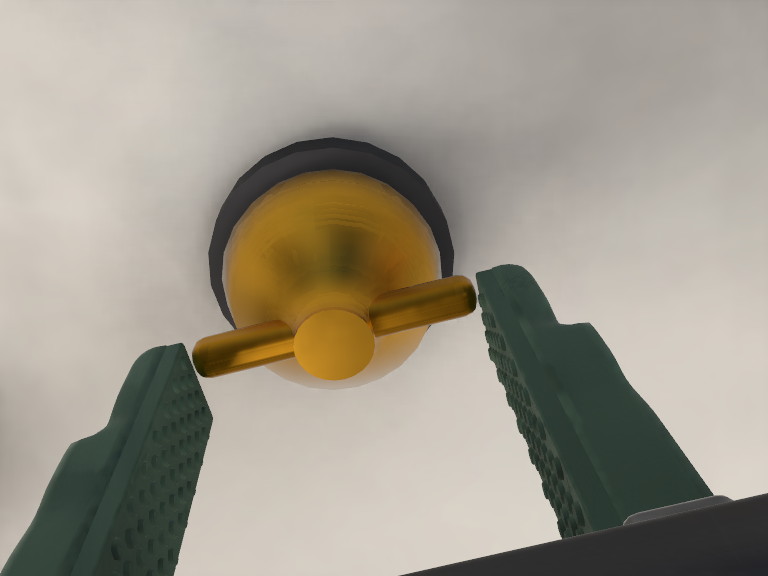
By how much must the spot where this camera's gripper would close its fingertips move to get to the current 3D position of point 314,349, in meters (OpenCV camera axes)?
(-0.004, 0.000, -0.009)

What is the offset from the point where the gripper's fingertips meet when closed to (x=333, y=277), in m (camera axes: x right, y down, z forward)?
(-0.001, -0.015, -0.006)

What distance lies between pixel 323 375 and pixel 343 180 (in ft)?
0.142

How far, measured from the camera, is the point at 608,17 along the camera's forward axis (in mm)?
166

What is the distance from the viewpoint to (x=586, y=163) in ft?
0.593

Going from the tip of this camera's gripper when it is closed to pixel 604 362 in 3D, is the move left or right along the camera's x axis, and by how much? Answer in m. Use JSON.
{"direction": "right", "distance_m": 0.042}

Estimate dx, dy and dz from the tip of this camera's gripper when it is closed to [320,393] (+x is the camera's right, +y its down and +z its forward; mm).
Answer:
(-9, 17, 52)

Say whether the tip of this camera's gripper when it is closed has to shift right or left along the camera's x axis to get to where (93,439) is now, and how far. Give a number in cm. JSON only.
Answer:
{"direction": "left", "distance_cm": 3.9}

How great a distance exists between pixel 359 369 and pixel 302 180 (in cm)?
4.4

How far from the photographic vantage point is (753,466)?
0.744 ft

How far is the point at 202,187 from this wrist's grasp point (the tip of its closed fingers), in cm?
5.6

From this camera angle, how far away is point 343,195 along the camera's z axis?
15.4 cm

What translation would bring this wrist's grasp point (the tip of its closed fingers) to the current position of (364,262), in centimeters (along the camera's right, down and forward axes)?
(0.5, -1.8, -0.3)

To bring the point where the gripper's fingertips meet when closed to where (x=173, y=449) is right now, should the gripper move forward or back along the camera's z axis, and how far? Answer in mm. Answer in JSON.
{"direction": "back", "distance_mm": 24}

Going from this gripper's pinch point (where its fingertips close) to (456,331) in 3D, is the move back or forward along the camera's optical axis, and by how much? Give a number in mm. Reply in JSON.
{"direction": "forward", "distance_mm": 47}

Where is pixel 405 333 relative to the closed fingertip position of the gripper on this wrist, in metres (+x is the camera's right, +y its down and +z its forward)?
(0.014, -0.002, 0.006)

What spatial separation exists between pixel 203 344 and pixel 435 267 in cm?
5.4

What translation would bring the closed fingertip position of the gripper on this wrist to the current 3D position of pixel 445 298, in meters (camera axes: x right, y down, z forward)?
(0.022, -0.010, -0.007)

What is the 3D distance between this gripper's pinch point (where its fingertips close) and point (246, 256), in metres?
0.027

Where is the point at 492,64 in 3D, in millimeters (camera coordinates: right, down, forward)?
(25, -52, 169)
